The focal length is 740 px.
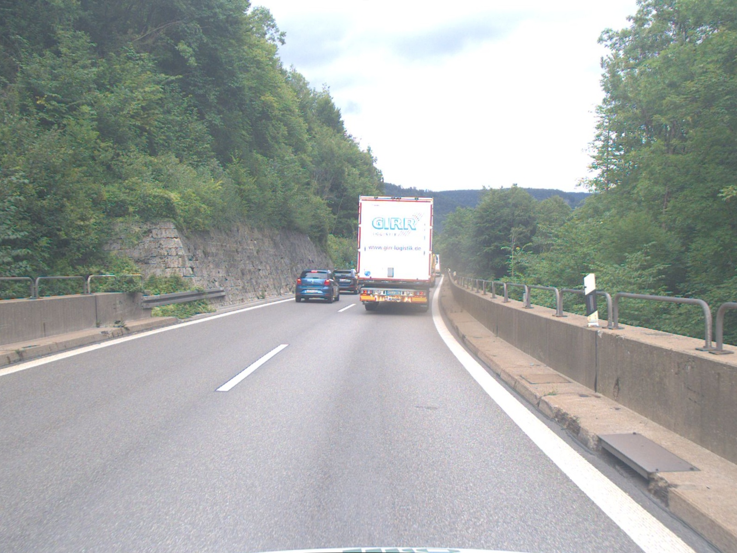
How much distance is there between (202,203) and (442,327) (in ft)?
41.8

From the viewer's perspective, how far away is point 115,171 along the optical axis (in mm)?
28209

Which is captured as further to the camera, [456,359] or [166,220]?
[166,220]

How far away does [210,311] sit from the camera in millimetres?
25396

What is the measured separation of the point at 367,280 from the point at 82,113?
40.2ft

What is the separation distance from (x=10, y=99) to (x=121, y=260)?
7251 millimetres

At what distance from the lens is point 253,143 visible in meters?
50.9

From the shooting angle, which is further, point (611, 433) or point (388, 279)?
point (388, 279)

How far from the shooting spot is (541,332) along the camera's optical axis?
11.9 meters

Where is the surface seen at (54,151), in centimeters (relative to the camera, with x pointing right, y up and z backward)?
(-931, 353, -2196)

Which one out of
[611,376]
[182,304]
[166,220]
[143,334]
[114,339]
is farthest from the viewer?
[166,220]

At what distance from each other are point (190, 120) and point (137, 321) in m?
17.4

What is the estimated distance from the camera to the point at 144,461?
604cm

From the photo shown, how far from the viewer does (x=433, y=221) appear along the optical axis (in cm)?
2497

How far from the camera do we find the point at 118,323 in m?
17.8

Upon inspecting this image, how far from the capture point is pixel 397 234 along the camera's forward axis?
24.9m

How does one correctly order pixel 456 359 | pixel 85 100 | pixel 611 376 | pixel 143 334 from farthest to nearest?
pixel 85 100, pixel 143 334, pixel 456 359, pixel 611 376

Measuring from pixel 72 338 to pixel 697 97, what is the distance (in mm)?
23127

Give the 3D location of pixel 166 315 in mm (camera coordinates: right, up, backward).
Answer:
(-6108, -1140, -22475)

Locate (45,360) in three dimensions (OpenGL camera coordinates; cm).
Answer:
(-526, -131, -1209)

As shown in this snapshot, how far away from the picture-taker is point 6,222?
724 inches

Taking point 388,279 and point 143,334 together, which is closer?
point 143,334

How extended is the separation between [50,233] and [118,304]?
553cm
